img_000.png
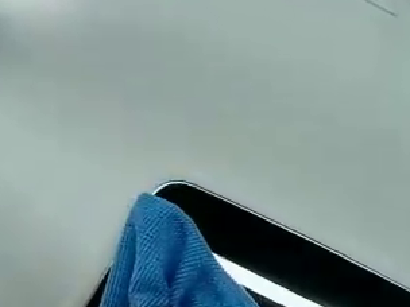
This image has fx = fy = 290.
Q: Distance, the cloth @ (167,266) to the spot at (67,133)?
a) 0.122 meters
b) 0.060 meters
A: a) 0.122 meters
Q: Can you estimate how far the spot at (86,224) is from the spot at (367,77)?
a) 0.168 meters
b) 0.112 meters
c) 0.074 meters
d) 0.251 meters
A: d) 0.251 meters
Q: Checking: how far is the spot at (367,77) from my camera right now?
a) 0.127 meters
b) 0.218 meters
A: b) 0.218 meters
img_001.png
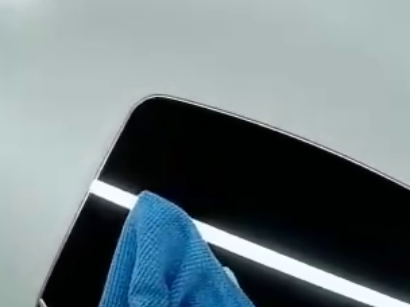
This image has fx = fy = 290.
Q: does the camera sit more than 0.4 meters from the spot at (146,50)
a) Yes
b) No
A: b) No
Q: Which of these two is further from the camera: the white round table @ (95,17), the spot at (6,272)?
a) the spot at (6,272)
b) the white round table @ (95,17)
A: b) the white round table @ (95,17)
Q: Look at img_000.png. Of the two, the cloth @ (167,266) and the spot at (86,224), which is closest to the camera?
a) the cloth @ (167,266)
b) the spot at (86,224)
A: a) the cloth @ (167,266)
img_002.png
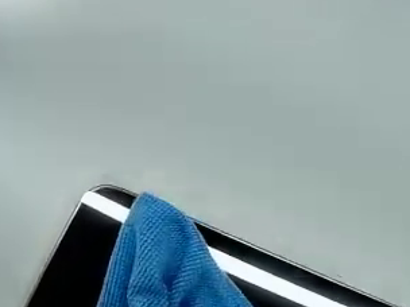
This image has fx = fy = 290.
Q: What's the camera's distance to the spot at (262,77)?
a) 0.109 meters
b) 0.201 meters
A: b) 0.201 meters
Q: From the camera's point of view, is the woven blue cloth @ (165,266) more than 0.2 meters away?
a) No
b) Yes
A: a) No
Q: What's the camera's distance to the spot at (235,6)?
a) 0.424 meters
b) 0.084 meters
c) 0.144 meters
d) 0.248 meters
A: d) 0.248 meters
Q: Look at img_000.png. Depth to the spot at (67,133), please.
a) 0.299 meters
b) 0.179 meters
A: b) 0.179 meters
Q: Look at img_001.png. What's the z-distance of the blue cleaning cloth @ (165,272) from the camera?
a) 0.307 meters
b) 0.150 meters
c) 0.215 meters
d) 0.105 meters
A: d) 0.105 meters
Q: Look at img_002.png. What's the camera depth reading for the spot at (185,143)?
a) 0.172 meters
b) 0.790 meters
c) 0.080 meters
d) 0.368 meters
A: a) 0.172 meters
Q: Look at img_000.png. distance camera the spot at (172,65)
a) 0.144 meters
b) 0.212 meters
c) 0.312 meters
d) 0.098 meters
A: b) 0.212 meters
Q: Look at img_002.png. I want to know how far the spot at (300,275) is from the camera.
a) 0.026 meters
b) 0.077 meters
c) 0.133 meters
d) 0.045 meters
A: c) 0.133 meters
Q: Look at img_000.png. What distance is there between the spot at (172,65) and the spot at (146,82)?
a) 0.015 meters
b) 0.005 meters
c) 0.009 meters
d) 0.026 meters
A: d) 0.026 meters
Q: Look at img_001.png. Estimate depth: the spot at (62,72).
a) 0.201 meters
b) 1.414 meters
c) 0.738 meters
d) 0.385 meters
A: a) 0.201 meters
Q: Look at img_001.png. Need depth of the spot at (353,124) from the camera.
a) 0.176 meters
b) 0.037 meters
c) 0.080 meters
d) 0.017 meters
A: a) 0.176 meters
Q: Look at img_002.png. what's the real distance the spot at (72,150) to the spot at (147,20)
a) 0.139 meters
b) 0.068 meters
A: a) 0.139 meters
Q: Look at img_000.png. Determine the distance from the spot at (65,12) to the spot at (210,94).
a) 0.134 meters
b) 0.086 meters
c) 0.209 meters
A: c) 0.209 meters
